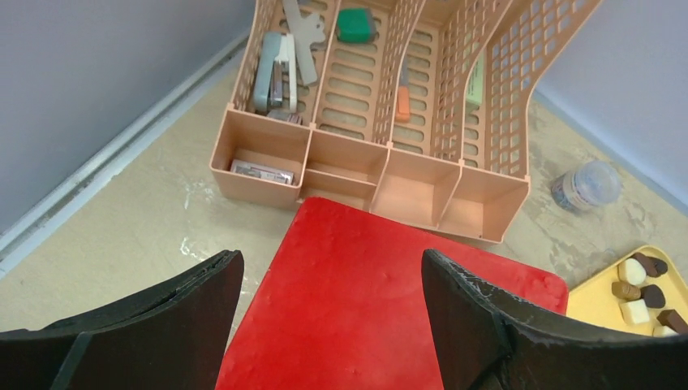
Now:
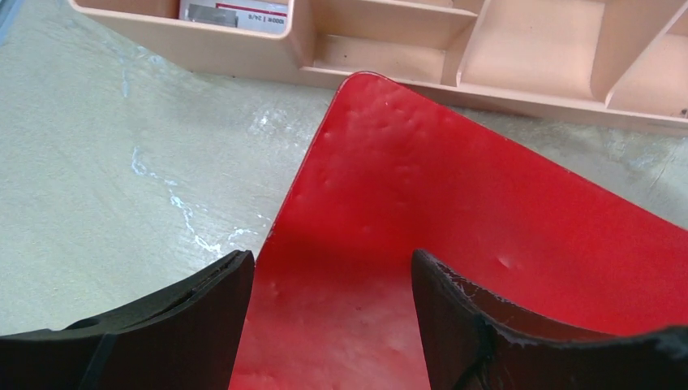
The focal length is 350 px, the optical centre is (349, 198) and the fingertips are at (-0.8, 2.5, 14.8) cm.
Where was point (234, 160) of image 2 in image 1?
[245, 247]
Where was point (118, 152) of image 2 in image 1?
[173, 239]
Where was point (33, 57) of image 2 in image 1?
[135, 183]
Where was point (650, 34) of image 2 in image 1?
[446, 198]
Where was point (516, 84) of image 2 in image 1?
[397, 216]
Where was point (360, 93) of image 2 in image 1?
[315, 205]
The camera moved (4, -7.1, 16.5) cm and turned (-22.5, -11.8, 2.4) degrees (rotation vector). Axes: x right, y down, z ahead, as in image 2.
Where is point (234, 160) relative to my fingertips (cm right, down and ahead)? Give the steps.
Match in image 1: (245, 247)
Lens distortion: small
Without the rotation = (245, 247) rotated by (22.5, 11.8, -2.4) degrees = (319, 110)
Shift in x = 319 − 234 = 85 px
Pixels from centre = 319 − 349 = -30 px
Depth = (focal length × move right − pixels from centre × move ahead) ÷ shift = (350 × 4 − (-30) × 16.5) ÷ 85 = (1400 − (-495)) ÷ 85 = 1895 ÷ 85 = 22.3 cm
Right of the camera = (x − centre x) × depth ÷ focal length = (234 − 349) × 22.3 ÷ 350 = -7.3 cm
Down from the camera = (y − centre y) × depth ÷ focal length = (160 − 198) × 22.3 ÷ 350 = -2.4 cm
Offset = (right, down, depth) − fingertips = (-7.3, -2.4, 22.3) − (-0.8, 2.5, 14.8) = (-6.5, -4.9, 7.5) cm
Would closing now pinch that exact spot? no
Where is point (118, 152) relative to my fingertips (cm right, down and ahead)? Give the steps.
Match in image 1: (173, 239)
Lens distortion: small
Without the rotation = (173, 239) rotated by (22.5, 11.8, -2.4) degrees = (252, 106)
Shift in x = 252 − 118 = 134 px
Pixels from centre = 252 − 349 = -97 px
Depth = (focal length × move right − pixels from centre × move ahead) ÷ shift = (350 × 4 − (-97) × 16.5) ÷ 134 = (1400 − (-1600.5)) ÷ 134 = 3000.5 ÷ 134 = 22.4 cm
Right of the camera ≈ -15.0 cm
Down from the camera ≈ -3.0 cm
Offset = (right, down, depth) − fingertips = (-15.0, -3.0, 22.4) − (-0.8, 2.5, 14.8) = (-14.2, -5.5, 7.6) cm
Would closing now pinch that exact spot? no
